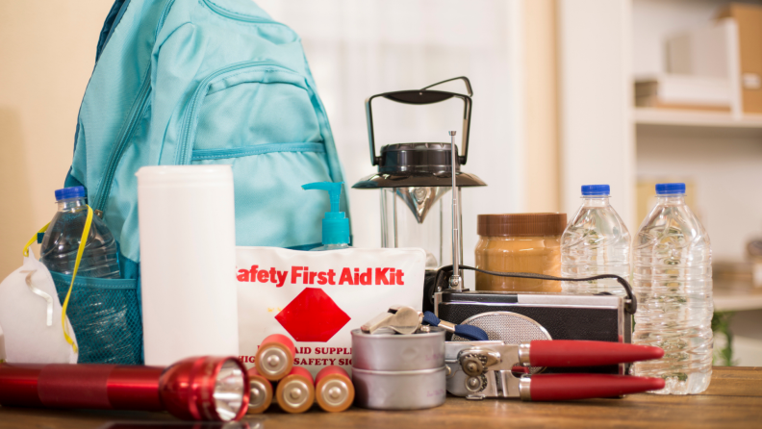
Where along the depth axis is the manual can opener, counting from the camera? 708 millimeters
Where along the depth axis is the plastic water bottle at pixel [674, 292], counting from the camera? 788 millimeters
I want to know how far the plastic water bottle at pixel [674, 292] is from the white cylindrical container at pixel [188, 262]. 480 millimeters
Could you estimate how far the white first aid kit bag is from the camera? 760 millimeters
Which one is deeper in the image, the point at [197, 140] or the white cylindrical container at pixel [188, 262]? The point at [197, 140]
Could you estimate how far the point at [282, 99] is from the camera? 916 millimeters
